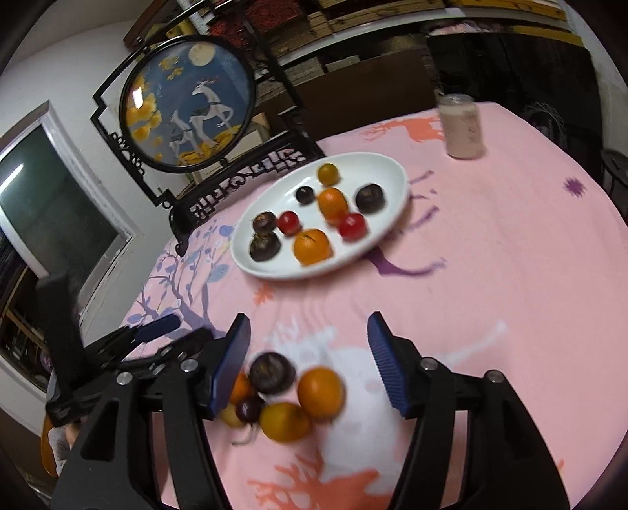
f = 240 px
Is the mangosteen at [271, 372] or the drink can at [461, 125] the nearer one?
The mangosteen is the nearer one.
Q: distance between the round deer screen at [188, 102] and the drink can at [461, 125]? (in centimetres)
That's roughly 48.6 cm.
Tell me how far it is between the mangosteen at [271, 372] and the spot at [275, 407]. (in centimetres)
Straight line: 3.9 cm.
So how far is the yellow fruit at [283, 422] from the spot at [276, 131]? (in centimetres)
Looks like 126.0 cm.
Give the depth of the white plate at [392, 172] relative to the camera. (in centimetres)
It's about 29.7 cm away.
